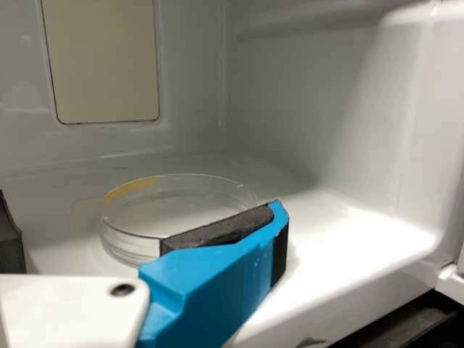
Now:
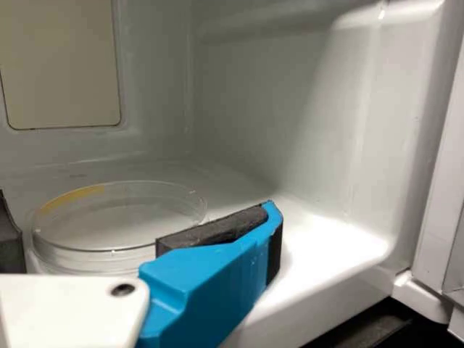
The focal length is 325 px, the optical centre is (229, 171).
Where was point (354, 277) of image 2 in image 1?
[402, 270]
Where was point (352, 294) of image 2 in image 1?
[400, 286]
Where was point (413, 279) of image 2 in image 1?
[458, 273]
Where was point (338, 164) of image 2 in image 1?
[383, 160]
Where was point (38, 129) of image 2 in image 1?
[84, 124]
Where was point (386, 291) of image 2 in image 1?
[430, 284]
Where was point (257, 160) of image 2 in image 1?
[294, 155]
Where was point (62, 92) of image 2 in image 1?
[106, 88]
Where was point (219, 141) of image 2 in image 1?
[254, 136]
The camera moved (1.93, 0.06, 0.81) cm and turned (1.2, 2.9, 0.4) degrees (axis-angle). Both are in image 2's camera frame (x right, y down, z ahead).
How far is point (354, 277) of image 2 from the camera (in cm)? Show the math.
Same point in image 1: (402, 270)
Lens distortion: small
Without the rotation = (402, 270) rotated by (-1.2, -2.9, -0.4) degrees = (383, 274)
Disparity in x = 383 - 354 = 29 px
Pixels from centre = 383 - 229 = 154 px
Depth = (focal length · move right - pixels from centre · move ahead) / disparity = (325 · 1.93 - 154 · 0.81) / 29 = (627.25 - 124.74) / 29 = 502.51 / 29 = 17.3 cm
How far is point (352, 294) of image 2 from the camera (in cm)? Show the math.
Same point in image 1: (400, 286)
Lens distortion: small
Without the rotation = (400, 286) rotated by (-1.2, -2.9, -0.4) degrees = (382, 290)
Disparity in x = 382 - 352 = 30 px
Pixels from centre = 382 - 229 = 153 px
Depth = (focal length · move right - pixels from centre · move ahead) / disparity = (325 · 1.93 - 153 · 0.81) / 30 = (627.25 - 123.93) / 30 = 503.32 / 30 = 16.8 cm
